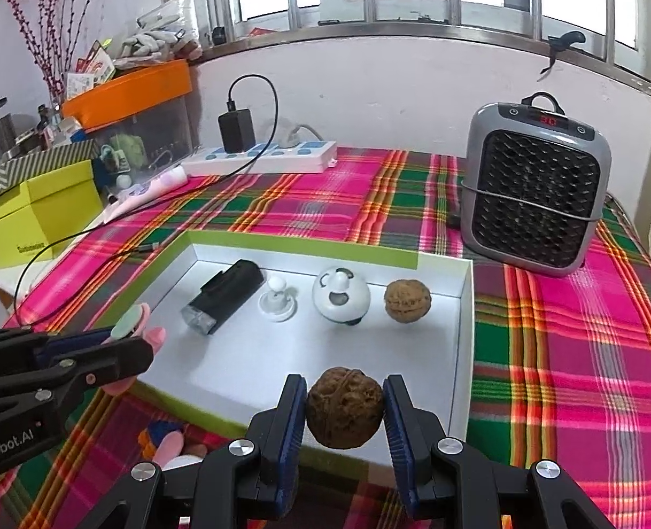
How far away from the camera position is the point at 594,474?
0.106 m

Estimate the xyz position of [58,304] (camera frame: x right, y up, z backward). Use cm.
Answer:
(-30.2, -3.4, -27.8)

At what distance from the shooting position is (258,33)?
0.572 m

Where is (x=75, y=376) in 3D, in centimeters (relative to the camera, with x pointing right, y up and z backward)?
(-10.4, -4.2, -10.1)

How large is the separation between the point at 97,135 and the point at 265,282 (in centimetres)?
54.0

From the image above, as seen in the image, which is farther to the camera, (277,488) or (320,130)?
(320,130)

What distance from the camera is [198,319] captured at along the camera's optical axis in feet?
0.695

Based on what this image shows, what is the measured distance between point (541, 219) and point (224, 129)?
1.454 ft

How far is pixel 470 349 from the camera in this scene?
0.498ft

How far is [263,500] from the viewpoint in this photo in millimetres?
60

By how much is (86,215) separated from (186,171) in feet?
0.617

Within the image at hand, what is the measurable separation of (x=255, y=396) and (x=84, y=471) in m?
0.134

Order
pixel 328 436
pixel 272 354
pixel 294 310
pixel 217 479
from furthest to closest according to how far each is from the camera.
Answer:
pixel 294 310
pixel 272 354
pixel 328 436
pixel 217 479

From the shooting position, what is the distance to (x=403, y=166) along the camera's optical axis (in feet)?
1.449

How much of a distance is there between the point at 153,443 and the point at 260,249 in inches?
6.53

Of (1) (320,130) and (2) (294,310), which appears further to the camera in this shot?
(1) (320,130)

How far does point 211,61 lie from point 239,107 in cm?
12.4

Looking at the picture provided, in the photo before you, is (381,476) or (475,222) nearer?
(381,476)

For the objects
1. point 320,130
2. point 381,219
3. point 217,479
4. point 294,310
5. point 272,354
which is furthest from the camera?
point 320,130

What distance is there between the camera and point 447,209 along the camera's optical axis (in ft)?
1.102

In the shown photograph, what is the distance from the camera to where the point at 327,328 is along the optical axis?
21.5 centimetres

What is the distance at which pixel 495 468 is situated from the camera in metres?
0.065

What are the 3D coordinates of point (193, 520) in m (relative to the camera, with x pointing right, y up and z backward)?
(-0.028, -0.051, -0.048)
